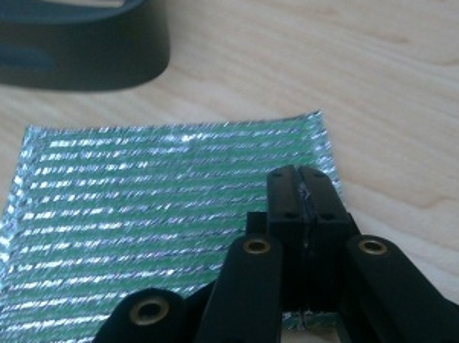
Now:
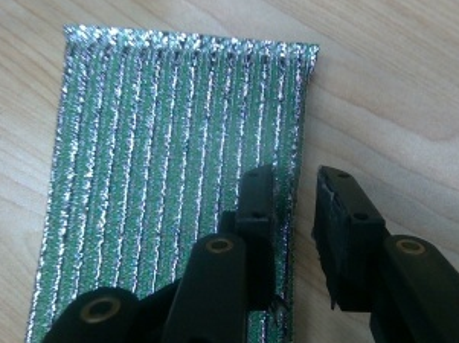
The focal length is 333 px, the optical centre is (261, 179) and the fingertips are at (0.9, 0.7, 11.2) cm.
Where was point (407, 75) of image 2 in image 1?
[387, 159]
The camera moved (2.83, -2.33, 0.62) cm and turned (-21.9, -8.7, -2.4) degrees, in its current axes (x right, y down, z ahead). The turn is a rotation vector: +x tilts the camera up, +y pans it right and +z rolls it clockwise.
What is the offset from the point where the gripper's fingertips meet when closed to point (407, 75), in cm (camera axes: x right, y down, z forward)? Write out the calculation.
In image 1: (387, 159)
Lens distortion: small
Without the rotation = (387, 159) rotated by (21.9, 8.7, 2.4) degrees = (471, 22)
Disparity in x = 471 - 407 = 64 px
Pixels from centre = 471 - 261 = 210 px
Depth = (focal length * move right - pixels from centre * move ahead) / disparity = (333 * 2.83 - 210 * 0.62) / 64 = (942.39 - 130.2) / 64 = 812.19 / 64 = 12.7 cm
Right of the camera = (x - centre x) * depth / focal length = (407 - 261) * 12.7 / 333 = 5.6 cm
Down from the camera = (y - centre y) * depth / focal length = (75 - 179) * 12.7 / 333 = -4.0 cm
From the fingertips = (right, down, depth) - fingertips = (5.6, -4.0, 12.7) - (0.9, 0.7, 11.2) = (4.7, -4.7, 1.5) cm
If I closed now, would that point be between the fingertips? no
